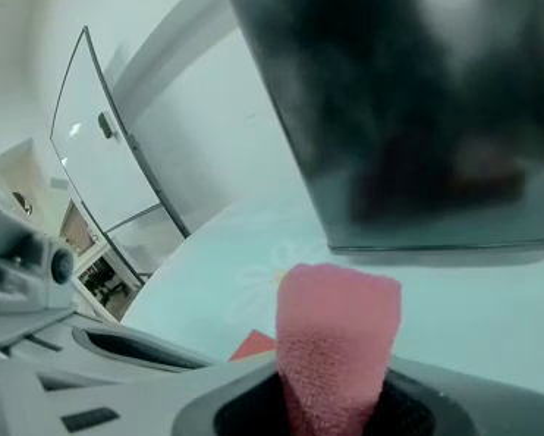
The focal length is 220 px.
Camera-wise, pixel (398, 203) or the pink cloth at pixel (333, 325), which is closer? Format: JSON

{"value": "pink cloth at pixel (333, 325)"}

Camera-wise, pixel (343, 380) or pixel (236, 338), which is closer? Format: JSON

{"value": "pixel (343, 380)"}

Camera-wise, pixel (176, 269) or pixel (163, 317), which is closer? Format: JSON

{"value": "pixel (163, 317)"}

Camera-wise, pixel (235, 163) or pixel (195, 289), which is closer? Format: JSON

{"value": "pixel (195, 289)"}

